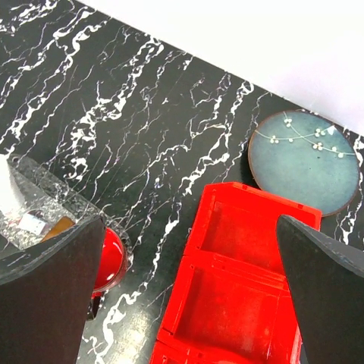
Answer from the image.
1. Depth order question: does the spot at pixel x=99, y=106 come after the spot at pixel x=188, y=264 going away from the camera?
Yes.
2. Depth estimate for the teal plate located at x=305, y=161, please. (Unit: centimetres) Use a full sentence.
Along the camera's viewing axis, the teal plate located at x=305, y=161 is 55.0 cm out.
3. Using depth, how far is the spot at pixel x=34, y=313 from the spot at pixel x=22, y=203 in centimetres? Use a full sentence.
In the real scene, the spot at pixel x=34, y=313 and the spot at pixel x=22, y=203 are separated by 37.2 cm, point to point.
